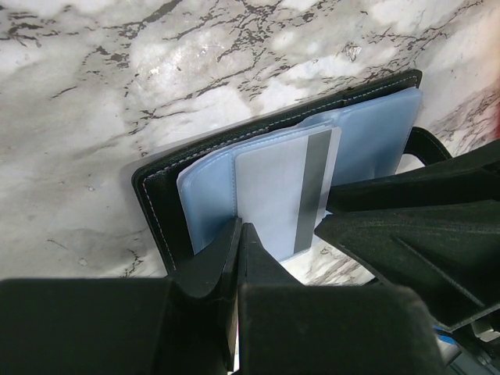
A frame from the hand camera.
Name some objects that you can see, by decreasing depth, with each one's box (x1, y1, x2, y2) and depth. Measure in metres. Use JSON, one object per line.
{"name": "white card", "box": [234, 128, 341, 260], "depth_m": 0.149}
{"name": "black leather wallet", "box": [132, 70, 422, 273], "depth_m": 0.113}

